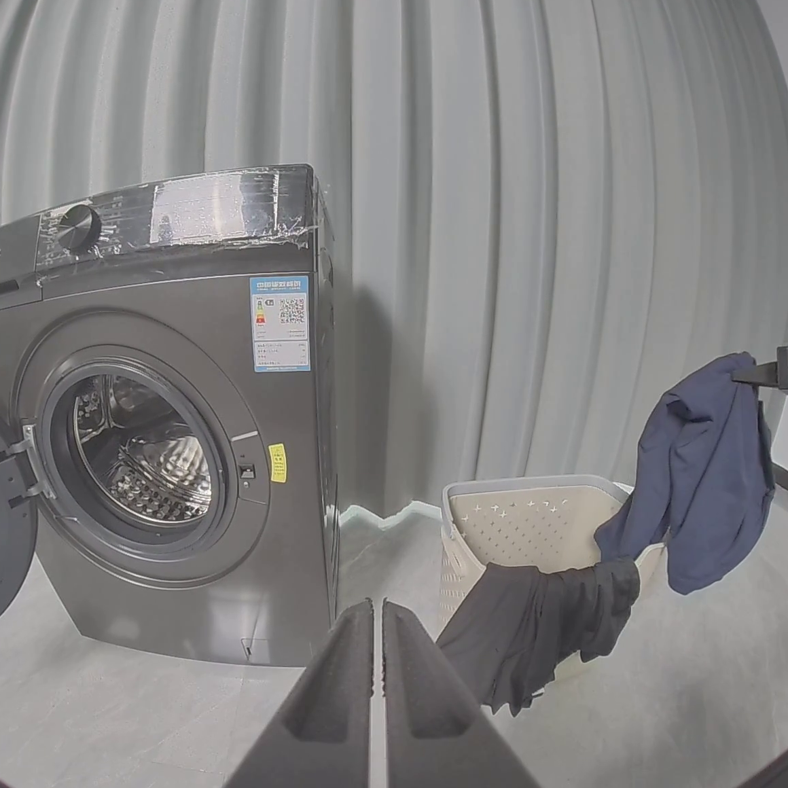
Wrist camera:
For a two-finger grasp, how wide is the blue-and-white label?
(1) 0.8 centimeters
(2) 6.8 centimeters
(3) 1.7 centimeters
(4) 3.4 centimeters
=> (2) 6.8 centimeters
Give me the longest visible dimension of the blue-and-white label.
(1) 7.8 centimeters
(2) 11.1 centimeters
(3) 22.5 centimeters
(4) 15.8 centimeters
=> (2) 11.1 centimeters
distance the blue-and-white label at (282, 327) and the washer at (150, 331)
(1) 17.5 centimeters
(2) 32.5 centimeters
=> (1) 17.5 centimeters
